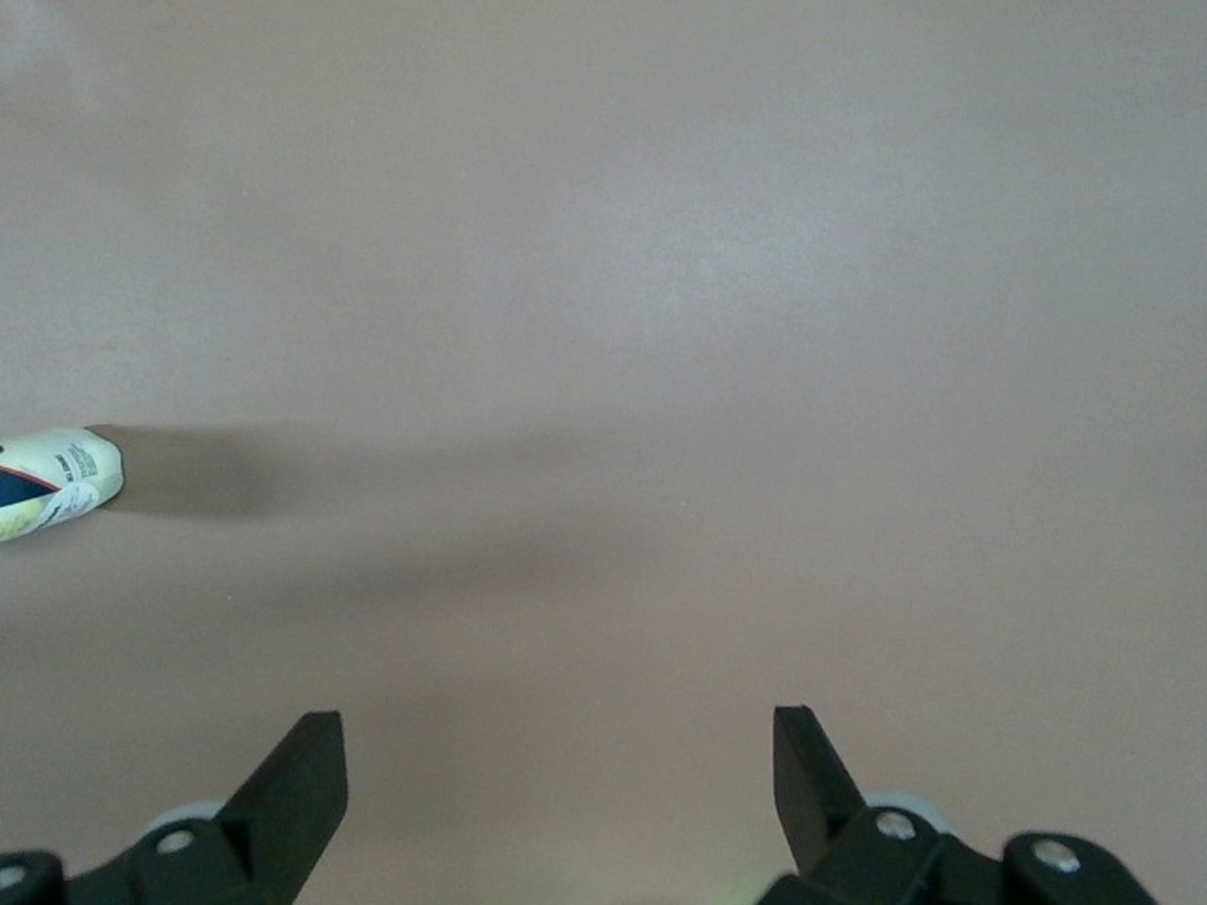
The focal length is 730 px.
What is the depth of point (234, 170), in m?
0.58
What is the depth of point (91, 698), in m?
0.67
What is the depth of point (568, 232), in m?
0.59
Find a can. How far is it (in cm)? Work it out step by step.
Location: (61, 472)
Edge pixels: (47, 430), (65, 519)
Size in the image = √((65 - 47)² + (519 - 430)²) = 91 px
Physical size ≈ 7.2 cm
Depth = focal length × physical size / size in the image = 730 × 7.2 / 91 = 57.8 cm
